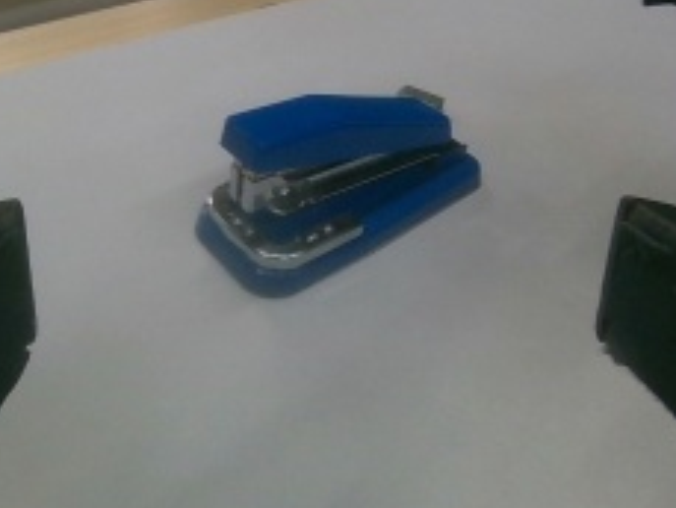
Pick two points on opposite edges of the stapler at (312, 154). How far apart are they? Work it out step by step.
Real size ~ 7.1 cm
Edges: (282, 101), (368, 252)
Size in pixels = sqrt((368 - 282)**2 + (252 - 101)**2) = 174 px
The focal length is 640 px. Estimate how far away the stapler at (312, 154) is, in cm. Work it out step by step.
Distance = focal length * real size / size in pixels = 640 * 7.1 / 174 = 26.1 cm
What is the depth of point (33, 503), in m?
0.179
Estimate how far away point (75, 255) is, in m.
0.257
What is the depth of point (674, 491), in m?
0.190
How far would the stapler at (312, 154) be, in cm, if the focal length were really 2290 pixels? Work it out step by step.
Distance = focal length * real size / size in pixels = 2290 * 7.1 / 174 = 93.4 cm
